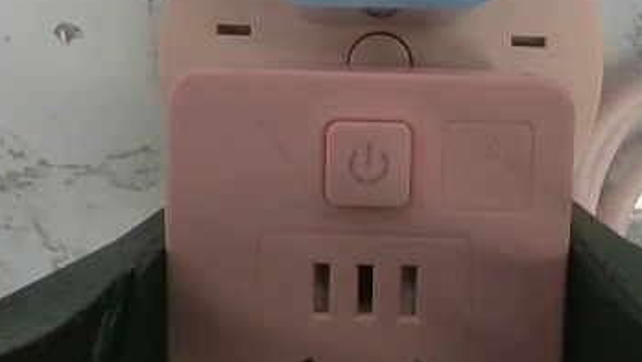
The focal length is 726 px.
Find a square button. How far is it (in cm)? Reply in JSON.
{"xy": [367, 163], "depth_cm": 10.2}
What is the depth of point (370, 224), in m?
0.103
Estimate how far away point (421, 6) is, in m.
0.120
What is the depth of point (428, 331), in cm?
10.4
